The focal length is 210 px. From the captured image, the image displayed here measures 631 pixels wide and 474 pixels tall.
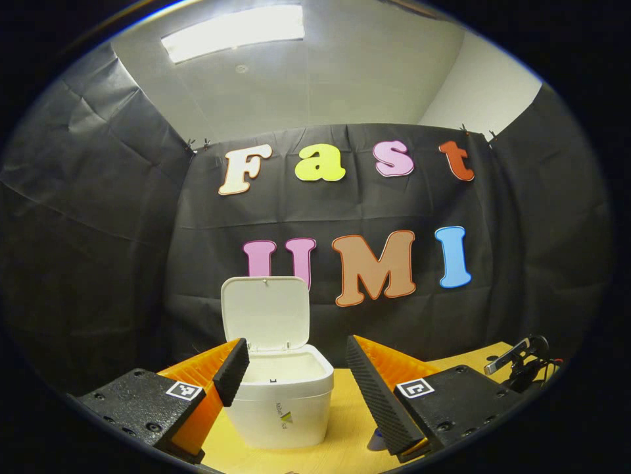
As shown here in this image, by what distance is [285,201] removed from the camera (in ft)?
2.897

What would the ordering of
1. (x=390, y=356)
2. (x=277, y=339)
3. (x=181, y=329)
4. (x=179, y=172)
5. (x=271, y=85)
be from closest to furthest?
(x=390, y=356) < (x=277, y=339) < (x=181, y=329) < (x=179, y=172) < (x=271, y=85)

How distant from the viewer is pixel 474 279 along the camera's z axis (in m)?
0.689

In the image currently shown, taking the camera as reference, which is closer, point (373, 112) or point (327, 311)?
point (327, 311)

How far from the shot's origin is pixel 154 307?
0.645 metres

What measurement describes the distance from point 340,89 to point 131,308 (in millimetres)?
2361

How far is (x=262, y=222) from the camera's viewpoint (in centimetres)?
87.1

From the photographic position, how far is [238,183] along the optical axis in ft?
3.049

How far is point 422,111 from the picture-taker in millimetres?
1646

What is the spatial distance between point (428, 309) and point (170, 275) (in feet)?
3.747

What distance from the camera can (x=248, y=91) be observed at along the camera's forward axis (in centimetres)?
145.2

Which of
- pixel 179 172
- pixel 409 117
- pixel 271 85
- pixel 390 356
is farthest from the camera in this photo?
pixel 409 117

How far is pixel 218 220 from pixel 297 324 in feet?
2.295

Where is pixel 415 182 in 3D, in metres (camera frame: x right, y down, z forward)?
(0.442, -0.269, 0.814)

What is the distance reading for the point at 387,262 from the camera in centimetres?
77.4

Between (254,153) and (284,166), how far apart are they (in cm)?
21.6

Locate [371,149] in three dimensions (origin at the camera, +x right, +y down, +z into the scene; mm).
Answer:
(275, -468, 887)

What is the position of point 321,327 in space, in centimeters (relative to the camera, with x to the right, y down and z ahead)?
(3.1, 41.5, 76.9)

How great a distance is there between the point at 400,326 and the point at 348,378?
0.310 meters

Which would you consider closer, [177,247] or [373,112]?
[177,247]

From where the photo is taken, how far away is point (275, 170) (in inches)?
36.69

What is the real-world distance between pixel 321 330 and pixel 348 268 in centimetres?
30.9

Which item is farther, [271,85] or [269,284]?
[271,85]
